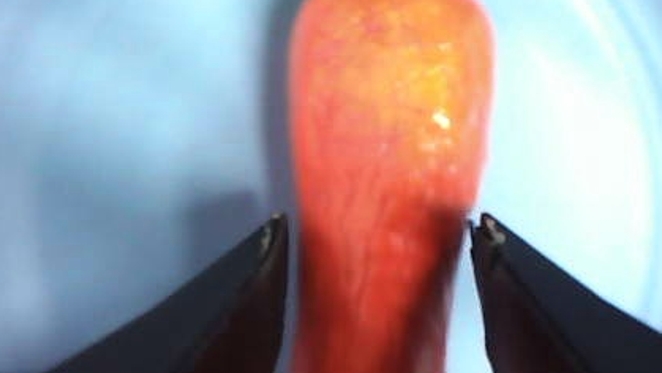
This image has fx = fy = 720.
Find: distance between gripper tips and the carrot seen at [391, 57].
I'd put it at 0.035 m.
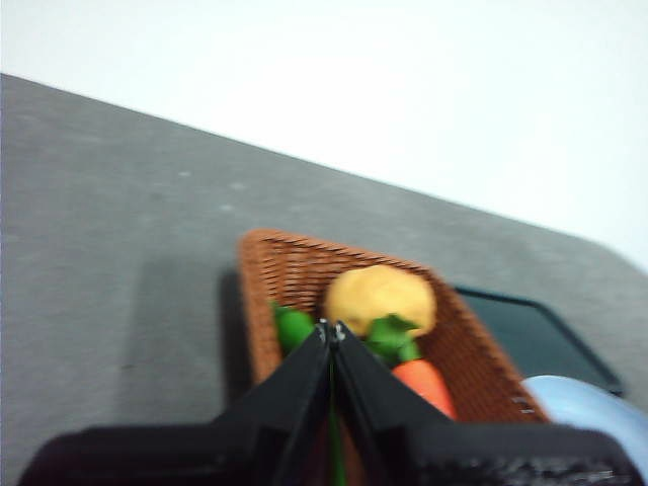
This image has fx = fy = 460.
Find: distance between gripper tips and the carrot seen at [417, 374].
I'd put it at 0.188 m.
